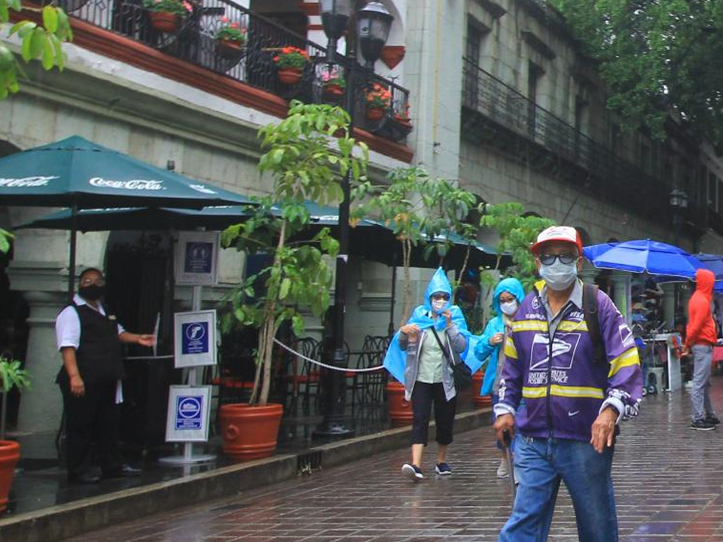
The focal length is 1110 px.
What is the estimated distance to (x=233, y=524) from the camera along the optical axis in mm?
8058

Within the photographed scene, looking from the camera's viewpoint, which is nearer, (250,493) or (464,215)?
(250,493)

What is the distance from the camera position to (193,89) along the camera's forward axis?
14.1 metres

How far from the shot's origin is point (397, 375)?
1025cm

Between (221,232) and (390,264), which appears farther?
(390,264)

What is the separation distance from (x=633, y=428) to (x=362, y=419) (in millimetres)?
3475

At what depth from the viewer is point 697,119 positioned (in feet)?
98.1

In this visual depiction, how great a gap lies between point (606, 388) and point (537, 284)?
0.95m

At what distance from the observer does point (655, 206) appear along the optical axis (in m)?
36.4

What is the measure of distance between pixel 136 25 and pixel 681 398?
1145 centimetres

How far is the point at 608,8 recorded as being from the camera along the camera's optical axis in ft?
89.3

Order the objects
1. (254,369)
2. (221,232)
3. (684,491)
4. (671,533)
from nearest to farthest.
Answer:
(671,533) → (684,491) → (221,232) → (254,369)

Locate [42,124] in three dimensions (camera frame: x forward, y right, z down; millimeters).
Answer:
(11754, -3386, -1555)

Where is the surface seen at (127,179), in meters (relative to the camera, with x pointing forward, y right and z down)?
(8.70, -1.84, -0.72)

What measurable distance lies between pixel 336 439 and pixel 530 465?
675 centimetres

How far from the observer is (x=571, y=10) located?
28.0 m

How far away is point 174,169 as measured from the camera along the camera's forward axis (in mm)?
13656

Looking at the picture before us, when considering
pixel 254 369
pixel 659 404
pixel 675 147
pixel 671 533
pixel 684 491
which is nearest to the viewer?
pixel 671 533

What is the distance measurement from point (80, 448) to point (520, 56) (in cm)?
1878

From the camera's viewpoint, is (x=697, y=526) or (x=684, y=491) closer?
(x=697, y=526)

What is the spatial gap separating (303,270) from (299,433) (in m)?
2.66

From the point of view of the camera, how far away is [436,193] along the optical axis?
14317 millimetres

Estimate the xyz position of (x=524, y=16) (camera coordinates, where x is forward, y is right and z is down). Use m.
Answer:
(25.72, 3.79, -5.91)
